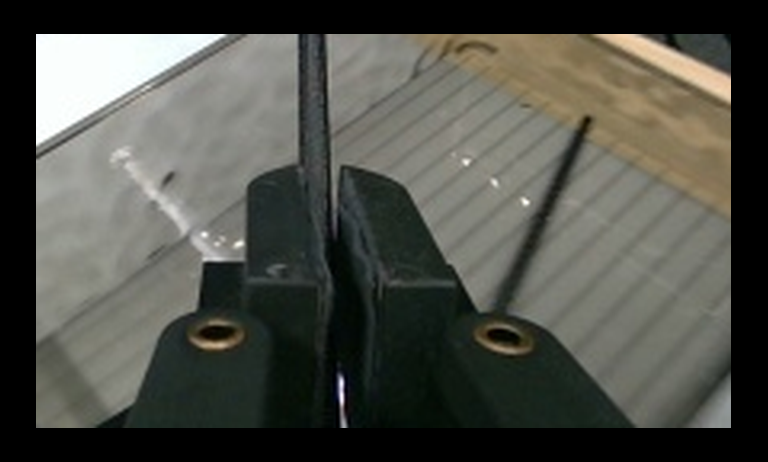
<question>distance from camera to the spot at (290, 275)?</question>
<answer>approx. 0.076 m</answer>
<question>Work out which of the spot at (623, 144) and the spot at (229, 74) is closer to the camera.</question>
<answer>the spot at (229, 74)</answer>
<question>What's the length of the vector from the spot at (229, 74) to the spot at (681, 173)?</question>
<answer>approx. 0.170 m</answer>
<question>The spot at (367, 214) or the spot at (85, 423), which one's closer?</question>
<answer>the spot at (367, 214)</answer>
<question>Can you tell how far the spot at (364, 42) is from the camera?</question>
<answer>approx. 0.263 m</answer>
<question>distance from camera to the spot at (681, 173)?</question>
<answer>approx. 0.279 m</answer>
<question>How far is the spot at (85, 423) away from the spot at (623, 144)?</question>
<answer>approx. 0.220 m</answer>
